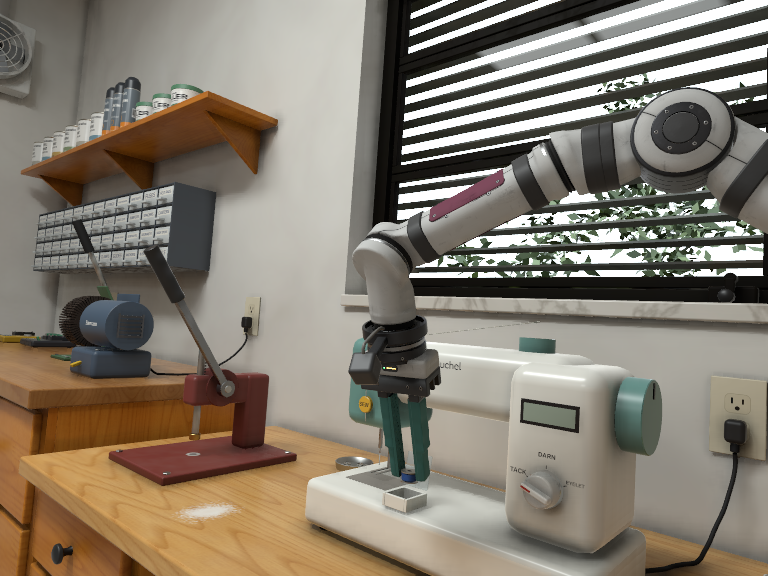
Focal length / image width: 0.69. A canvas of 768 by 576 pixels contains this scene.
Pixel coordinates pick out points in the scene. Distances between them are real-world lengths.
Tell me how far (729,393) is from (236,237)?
4.552ft

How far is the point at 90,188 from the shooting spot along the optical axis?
2.56m

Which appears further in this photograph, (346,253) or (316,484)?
(346,253)

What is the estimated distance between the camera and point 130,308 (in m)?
1.36

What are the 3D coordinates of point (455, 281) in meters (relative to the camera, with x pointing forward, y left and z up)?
(1.286, -0.171, 0.016)

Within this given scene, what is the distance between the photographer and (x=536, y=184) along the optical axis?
1.540 feet

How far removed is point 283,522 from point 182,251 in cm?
116.2

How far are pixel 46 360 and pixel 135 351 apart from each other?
489 millimetres

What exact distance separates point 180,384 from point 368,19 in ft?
3.52

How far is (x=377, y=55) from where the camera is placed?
1473 millimetres

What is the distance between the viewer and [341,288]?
54.87 inches

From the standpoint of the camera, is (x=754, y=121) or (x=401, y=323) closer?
(x=401, y=323)

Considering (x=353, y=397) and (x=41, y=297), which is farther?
(x=41, y=297)

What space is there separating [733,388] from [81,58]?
317.3 centimetres

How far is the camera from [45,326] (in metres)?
2.67

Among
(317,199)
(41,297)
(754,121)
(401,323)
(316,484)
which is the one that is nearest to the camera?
(401,323)

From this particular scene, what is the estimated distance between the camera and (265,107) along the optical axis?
1.69 meters

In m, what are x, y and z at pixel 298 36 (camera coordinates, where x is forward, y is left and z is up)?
(1.614, 0.256, 0.753)

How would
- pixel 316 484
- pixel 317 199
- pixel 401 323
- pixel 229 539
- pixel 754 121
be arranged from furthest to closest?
pixel 317 199 > pixel 754 121 > pixel 316 484 > pixel 229 539 > pixel 401 323

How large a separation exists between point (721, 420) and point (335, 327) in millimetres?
865

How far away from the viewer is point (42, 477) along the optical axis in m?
0.96

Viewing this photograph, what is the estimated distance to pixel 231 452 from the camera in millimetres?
1120

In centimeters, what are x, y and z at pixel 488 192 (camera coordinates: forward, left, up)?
(49.0, -9.5, 8.7)
